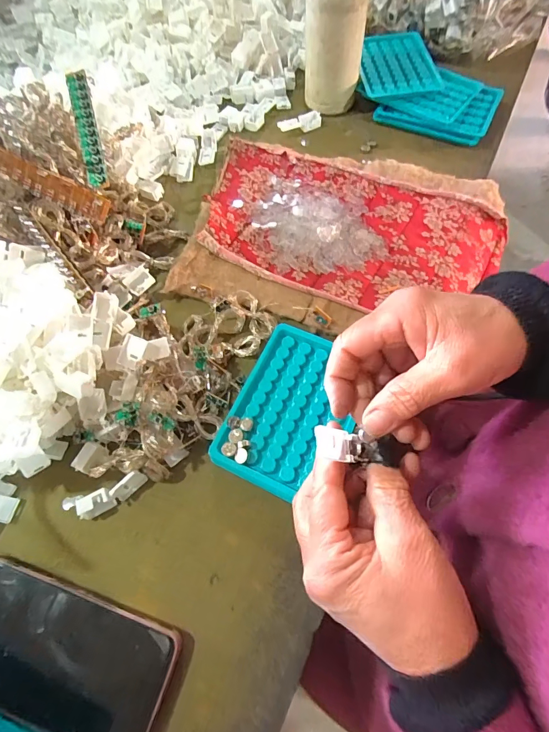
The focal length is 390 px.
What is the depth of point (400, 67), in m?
0.495
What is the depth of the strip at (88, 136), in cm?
39.0
